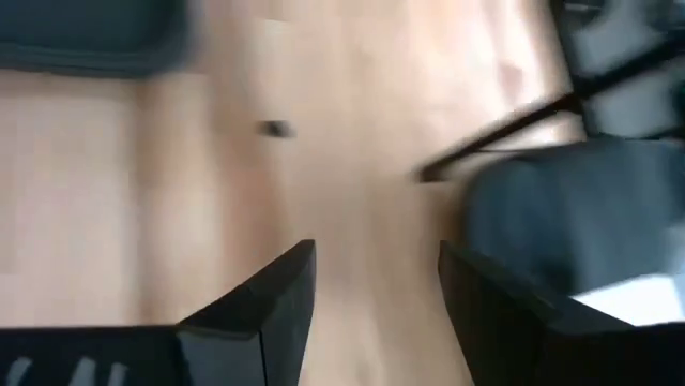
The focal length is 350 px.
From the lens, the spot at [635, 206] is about 205mm away.
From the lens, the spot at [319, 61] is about 261mm away.
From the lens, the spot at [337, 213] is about 240mm away.
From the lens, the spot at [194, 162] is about 211mm away.
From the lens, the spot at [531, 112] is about 178mm away.
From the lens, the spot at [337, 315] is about 224mm away.
